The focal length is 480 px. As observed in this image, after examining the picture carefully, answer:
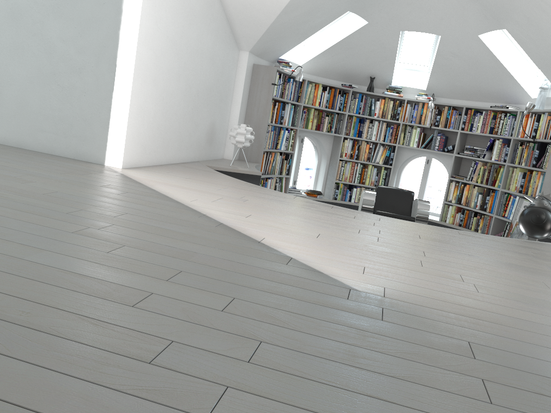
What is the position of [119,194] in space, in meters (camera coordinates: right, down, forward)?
(-0.99, -0.07, 3.03)

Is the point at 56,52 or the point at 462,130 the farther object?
the point at 462,130

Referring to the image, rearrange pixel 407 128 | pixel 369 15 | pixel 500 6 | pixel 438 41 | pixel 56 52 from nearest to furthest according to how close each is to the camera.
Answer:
pixel 56 52, pixel 500 6, pixel 369 15, pixel 438 41, pixel 407 128

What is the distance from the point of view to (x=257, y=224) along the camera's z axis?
2851 millimetres

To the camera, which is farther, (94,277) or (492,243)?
(492,243)

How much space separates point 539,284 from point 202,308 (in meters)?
1.93

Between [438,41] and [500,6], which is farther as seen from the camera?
[438,41]

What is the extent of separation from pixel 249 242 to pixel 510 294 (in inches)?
50.1

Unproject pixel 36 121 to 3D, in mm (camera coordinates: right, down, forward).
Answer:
(-2138, -763, 4270)

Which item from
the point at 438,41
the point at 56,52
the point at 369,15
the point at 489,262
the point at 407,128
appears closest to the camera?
the point at 489,262

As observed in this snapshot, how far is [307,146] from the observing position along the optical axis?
92.4 ft

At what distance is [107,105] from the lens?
409cm

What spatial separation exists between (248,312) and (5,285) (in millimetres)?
732

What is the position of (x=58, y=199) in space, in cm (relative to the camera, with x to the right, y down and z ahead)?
(-119, -4, 263)

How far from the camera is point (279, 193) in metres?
4.24

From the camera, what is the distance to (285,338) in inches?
55.5

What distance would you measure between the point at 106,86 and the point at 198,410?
3620mm

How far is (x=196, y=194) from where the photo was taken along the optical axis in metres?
3.51

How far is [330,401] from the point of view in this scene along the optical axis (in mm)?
1125

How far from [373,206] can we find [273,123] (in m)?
2.04

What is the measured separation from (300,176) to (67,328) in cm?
2725

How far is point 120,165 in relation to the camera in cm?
413

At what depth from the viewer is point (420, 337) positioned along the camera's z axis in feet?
5.20
